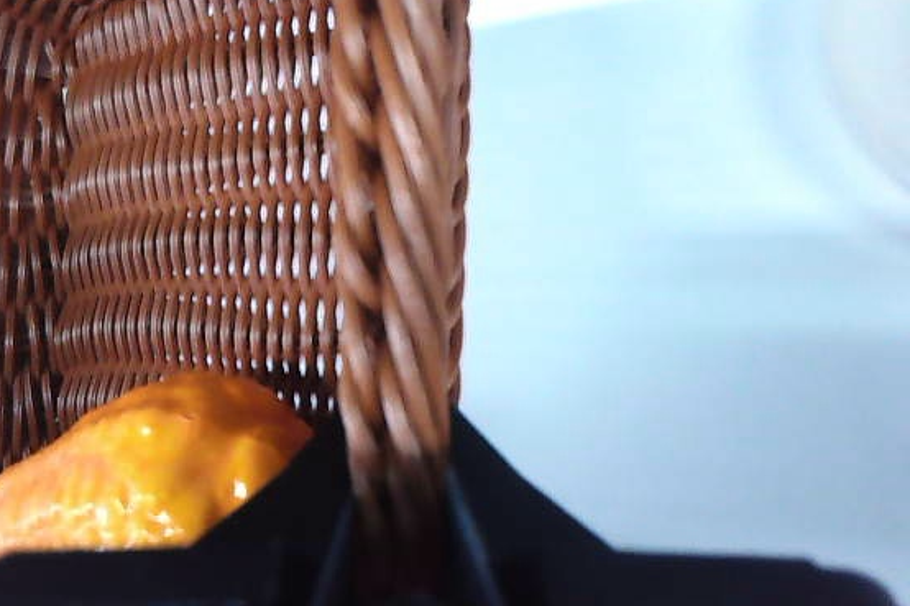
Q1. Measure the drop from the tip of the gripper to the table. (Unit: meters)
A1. 0.183

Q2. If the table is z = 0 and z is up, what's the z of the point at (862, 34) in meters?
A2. 0.018

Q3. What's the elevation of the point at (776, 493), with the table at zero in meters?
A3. 0.000

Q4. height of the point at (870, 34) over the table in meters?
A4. 0.015

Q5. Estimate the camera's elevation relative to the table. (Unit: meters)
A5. 0.296

